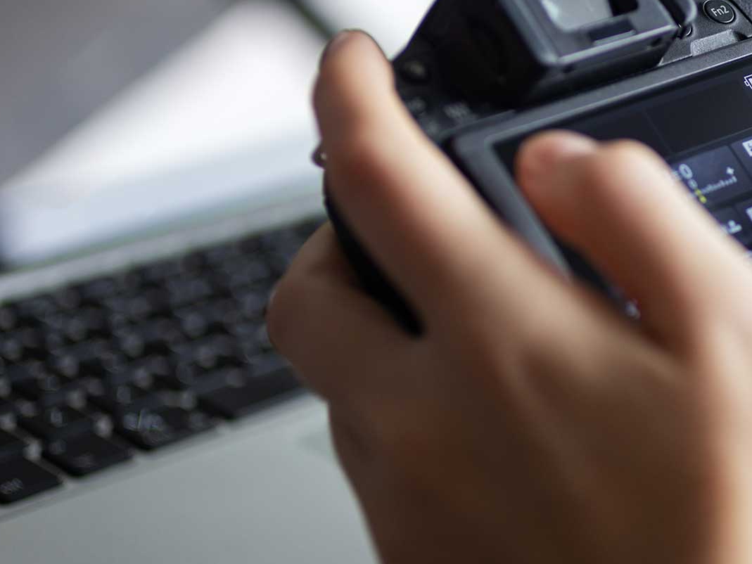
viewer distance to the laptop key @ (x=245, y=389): 19.6 inches
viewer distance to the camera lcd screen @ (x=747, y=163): 17.0 inches
